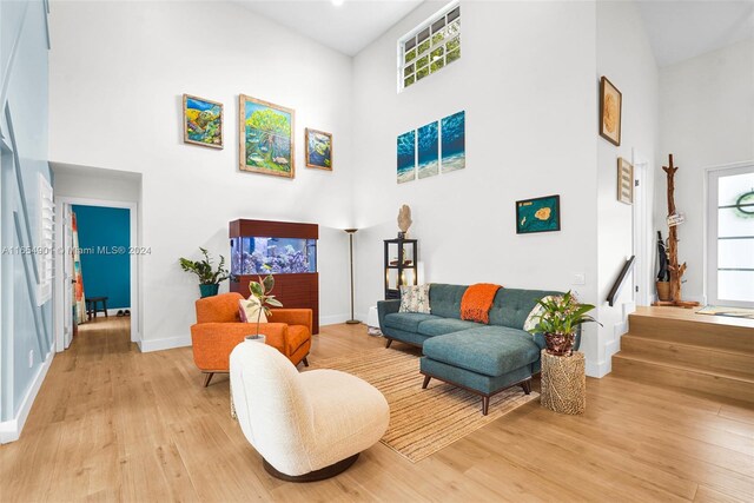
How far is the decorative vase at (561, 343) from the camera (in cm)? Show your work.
Opposite edges: (544, 340), (574, 340)
Real span ≈ 25.1 cm
Span in the image = 574 - 544 = 30 px
Focal length ≈ 340 px
Depth = focal length × real span / span in the image = 340 × 25.1 / 30 = 284.5 cm
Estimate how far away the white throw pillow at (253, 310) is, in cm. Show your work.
Opposite edges: (239, 313), (267, 313)
Real span ≈ 28.6 cm
Span in the image = 267 - 239 = 28 px
Depth = focal length × real span / span in the image = 340 × 28.6 / 28 = 347.3 cm
